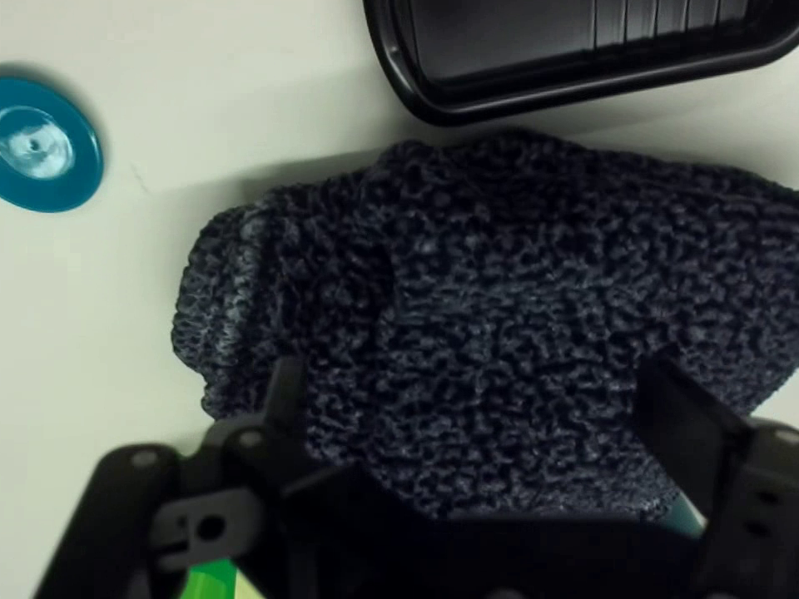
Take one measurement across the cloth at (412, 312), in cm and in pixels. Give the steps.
Physical span ≈ 38.2 cm
Edges: (185, 272), (786, 378)
Apparent span = √((786 − 185)² + (378 − 272)²) = 610 px
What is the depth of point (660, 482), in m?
0.418
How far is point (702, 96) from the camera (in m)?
0.391
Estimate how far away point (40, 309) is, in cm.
51.3
